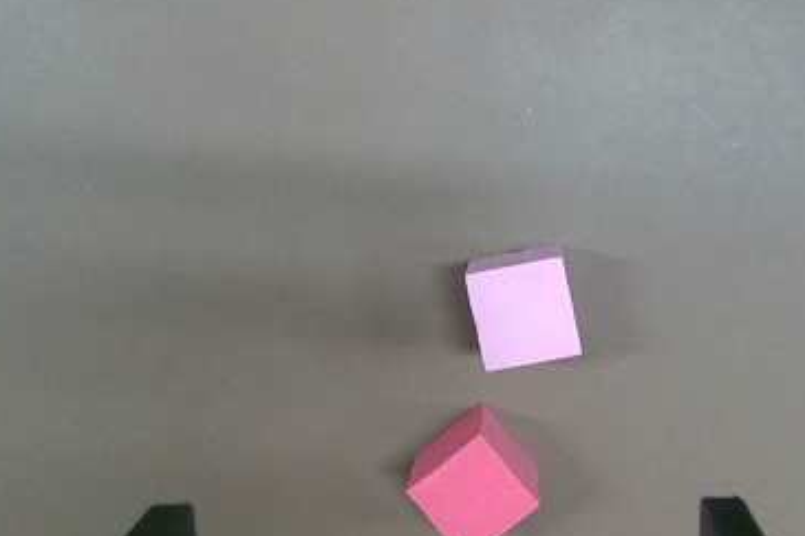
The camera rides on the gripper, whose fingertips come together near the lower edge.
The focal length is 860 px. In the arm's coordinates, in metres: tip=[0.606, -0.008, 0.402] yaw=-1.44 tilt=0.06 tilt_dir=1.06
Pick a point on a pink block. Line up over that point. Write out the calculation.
Pink block: pixel (519, 296)
Where the gripper would land: (514, 240)
Offset right in the image ≈ 0.005 m
Offset up in the image ≈ -0.026 m
Image right, in the arm's axes = (cos(yaw), sin(yaw)) = (cos(-1.44), sin(-1.44)) = (0.130, -0.991)
Image up, in the arm's axes = (-sin(yaw), cos(yaw)) = (0.991, 0.130)
Move = offset right × image right + offset up × image up = 0.005 × (0.130, -0.991) + (-0.026) × (0.991, 0.130) = (-0.025, -0.008) m
Goal = tip + move = (0.606, -0.008) + (-0.025, -0.008) = (0.581, -0.016) m
Length of the move = √((-0.025)² + (-0.008)²) = 0.026 m
Already lined up (within 0.02 m)? 0.026 ≥ 0.02, so no
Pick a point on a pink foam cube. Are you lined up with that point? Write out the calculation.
Pink foam cube: pixel (475, 477)
Where the gripper would land: (514, 240)
Offset right in the image ≈ -0.023 m
Offset up in the image ≈ -0.137 m
Image right, in the arm's axes = (cos(yaw), sin(yaw)) = (cos(-1.44), sin(-1.44)) = (0.130, -0.991)
Image up, in the arm's axes = (-sin(yaw), cos(yaw)) = (0.991, 0.130)
Move = offset right × image right + offset up × image up = -0.023 × (0.130, -0.991) + (-0.137) × (0.991, 0.130) = (-0.139, 0.005) m
Goal = tip + move = (0.606, -0.008) + (-0.139, 0.005) = (0.467, -0.003) m
Length of the move = √((-0.139)² + 0.005²) = 0.139 m
Lined up (within 0.02 m)? 0.139 ≥ 0.02, so no
